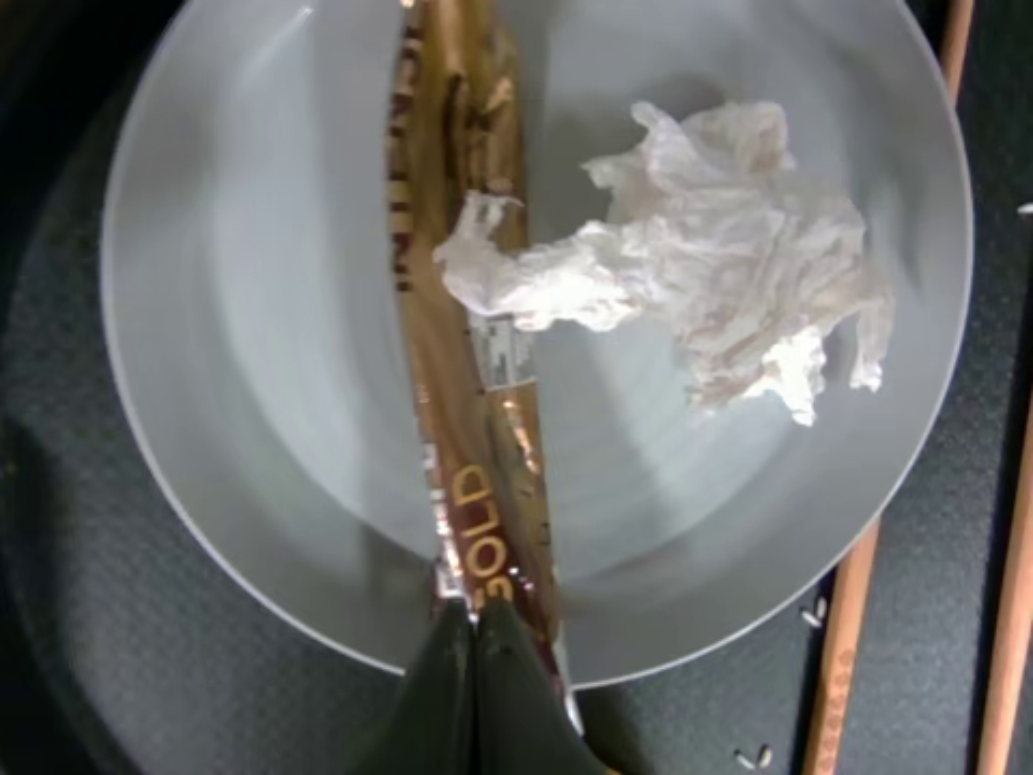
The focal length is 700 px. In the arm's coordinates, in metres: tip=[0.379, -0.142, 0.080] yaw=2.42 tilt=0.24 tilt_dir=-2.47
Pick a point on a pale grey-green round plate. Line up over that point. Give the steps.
Pale grey-green round plate: pixel (246, 323)
Where the gripper would land: (465, 449)
Gap right in the image ~ -0.052 m
Gap up in the image ~ 0.032 m
Image right, in the arm's axes = (cos(yaw), sin(yaw)) = (cos(2.42), sin(2.42)) = (-0.751, 0.661)
Image up, in the arm's axes = (-sin(yaw), cos(yaw)) = (-0.661, -0.751)
Move = gap right * image right + gap up * image up = -0.052 * (-0.751, 0.661) + 0.032 * (-0.661, -0.751) = (0.018, -0.058) m
New position = tip + move = (0.379, -0.142) + (0.018, -0.058) = (0.397, -0.200) m
Length of the move = sqrt(0.018**2 + (-0.058)**2) = 0.061 m
Already lined up (within 0.02 m)? 0.061 >= 0.02, so no
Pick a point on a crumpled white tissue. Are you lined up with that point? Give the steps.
Crumpled white tissue: pixel (719, 259)
Where the gripper would land: (465, 449)
Gap right in the image ~ 0.046 m
Gap up in the image ~ 0.050 m
Image right, in the arm's axes = (cos(yaw), sin(yaw)) = (cos(2.42), sin(2.42)) = (-0.751, 0.661)
Image up, in the arm's axes = (-sin(yaw), cos(yaw)) = (-0.661, -0.751)
Move = gap right * image right + gap up * image up = 0.046 * (-0.751, 0.661) + 0.050 * (-0.661, -0.751) = (-0.068, -0.007) m
New position = tip + move = (0.379, -0.142) + (-0.068, -0.007) = (0.311, -0.149) m
Length of the move = sqrt((-0.068)**2 + (-0.007)**2) = 0.068 m
Lined up (within 0.02 m)? 0.068 >= 0.02, so no
